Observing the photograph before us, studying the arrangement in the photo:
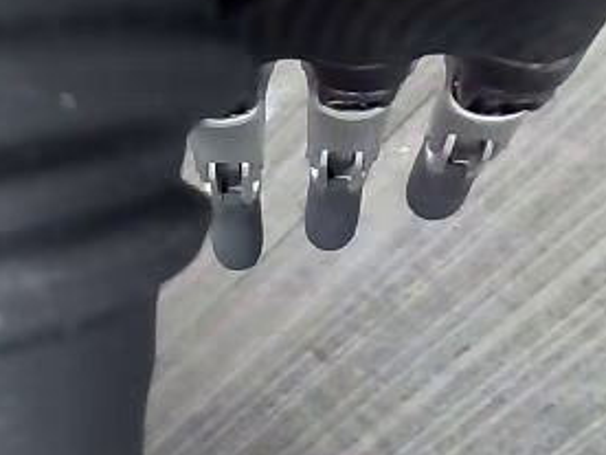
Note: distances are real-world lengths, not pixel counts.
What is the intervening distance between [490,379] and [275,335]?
0.606 ft

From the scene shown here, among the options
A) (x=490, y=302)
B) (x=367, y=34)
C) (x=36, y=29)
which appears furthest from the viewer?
(x=490, y=302)

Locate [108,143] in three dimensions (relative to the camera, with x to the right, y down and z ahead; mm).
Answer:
(-15, -6, 51)

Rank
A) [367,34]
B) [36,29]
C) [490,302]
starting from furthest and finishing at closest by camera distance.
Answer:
[490,302] → [367,34] → [36,29]

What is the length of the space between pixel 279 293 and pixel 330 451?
0.153 m

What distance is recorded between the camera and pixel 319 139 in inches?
6.23

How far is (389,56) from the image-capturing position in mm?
90

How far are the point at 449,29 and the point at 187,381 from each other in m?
0.574

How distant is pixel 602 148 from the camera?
603mm

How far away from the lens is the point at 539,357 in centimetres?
55.6

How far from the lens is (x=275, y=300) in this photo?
62.6 centimetres

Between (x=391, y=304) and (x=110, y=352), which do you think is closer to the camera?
(x=110, y=352)

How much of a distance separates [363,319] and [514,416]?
143 mm

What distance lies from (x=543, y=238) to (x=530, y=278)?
1.32 inches

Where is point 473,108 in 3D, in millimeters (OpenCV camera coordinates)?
(30, -21, 137)

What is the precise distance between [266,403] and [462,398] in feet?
0.541

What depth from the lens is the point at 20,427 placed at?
0.159ft

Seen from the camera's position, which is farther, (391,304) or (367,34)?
(391,304)

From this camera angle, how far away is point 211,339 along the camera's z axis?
0.630 meters

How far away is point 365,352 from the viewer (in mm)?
585

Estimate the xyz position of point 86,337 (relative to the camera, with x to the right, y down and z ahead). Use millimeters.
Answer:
(-17, 9, 51)

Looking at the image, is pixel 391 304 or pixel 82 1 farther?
pixel 391 304

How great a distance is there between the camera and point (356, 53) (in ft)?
0.285
